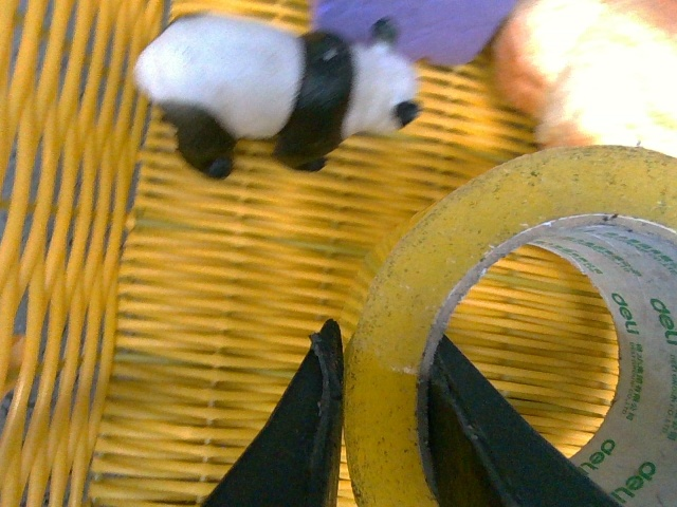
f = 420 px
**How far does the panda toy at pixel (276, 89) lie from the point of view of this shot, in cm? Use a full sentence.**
From where the picture was taken, the panda toy at pixel (276, 89) is about 10.8 cm away.

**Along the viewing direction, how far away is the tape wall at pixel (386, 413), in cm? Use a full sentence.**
The camera sees the tape wall at pixel (386, 413) at a depth of 8.1 cm.

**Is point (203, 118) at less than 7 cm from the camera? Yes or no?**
no

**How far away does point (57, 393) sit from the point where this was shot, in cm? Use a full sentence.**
Relative to the camera, point (57, 393) sits at a depth of 11.7 cm.

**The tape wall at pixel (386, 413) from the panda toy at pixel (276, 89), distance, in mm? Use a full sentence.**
From the tape wall at pixel (386, 413) to the panda toy at pixel (276, 89) it is 82 mm.

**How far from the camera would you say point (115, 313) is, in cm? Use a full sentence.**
Along the camera's viewing axis, point (115, 313) is 13.3 cm out.

